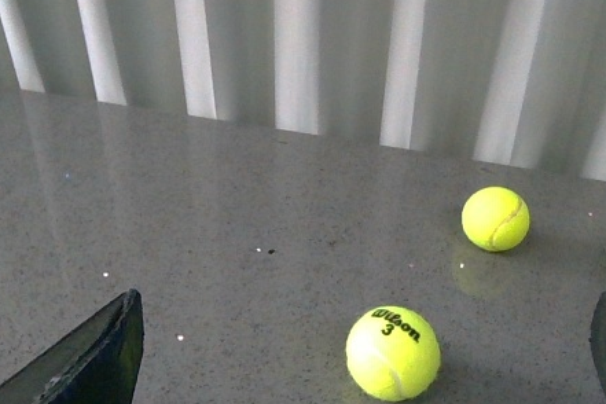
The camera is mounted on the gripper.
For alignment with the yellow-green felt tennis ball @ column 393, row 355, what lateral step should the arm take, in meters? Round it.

0.05 right

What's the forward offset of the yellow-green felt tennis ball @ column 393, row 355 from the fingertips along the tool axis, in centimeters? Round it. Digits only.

19

